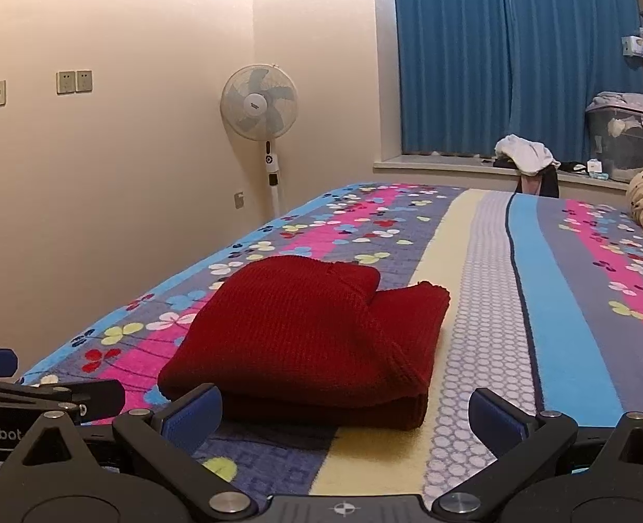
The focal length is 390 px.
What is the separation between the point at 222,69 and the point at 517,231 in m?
1.83

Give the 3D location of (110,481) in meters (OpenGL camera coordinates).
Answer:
(-0.039, -0.038, -0.054)

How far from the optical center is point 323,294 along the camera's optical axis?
400mm

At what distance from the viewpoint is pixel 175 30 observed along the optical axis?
160.1cm

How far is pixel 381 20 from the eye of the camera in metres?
2.08

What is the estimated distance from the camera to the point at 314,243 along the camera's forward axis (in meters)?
0.92

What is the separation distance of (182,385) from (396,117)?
2574mm

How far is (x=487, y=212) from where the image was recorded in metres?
1.18

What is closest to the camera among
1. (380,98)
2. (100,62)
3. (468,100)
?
(100,62)

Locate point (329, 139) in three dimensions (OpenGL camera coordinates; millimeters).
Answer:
(39, 732, -2270)

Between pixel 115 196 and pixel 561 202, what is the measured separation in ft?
6.09

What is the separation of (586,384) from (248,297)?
15.72 inches

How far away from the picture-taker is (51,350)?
118.7 cm

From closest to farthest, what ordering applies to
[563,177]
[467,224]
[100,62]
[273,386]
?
[273,386] → [467,224] → [100,62] → [563,177]

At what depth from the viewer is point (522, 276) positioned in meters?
0.68

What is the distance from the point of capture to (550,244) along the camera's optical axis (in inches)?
34.27

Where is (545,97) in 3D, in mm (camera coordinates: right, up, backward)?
(1513, 1174, -2215)

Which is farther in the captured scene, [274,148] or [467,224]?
[274,148]

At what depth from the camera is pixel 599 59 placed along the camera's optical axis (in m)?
1.98

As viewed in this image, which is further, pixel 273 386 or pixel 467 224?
pixel 467 224

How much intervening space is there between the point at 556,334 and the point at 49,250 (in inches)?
59.47

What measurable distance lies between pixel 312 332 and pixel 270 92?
1.91 m

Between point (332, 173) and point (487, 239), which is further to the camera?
point (332, 173)
